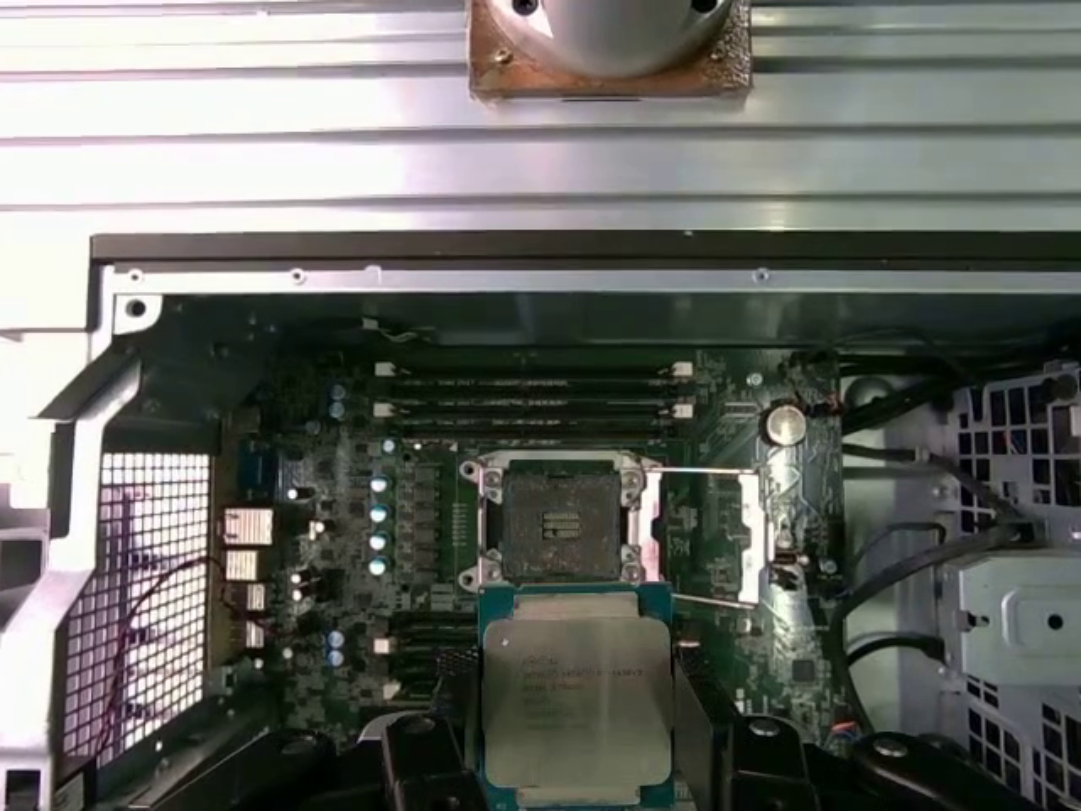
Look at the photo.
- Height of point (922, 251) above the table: 16.3 cm
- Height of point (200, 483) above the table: 5.6 cm
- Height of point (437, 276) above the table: 16.2 cm
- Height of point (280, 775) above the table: 25.9 cm
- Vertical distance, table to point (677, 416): 3.0 cm
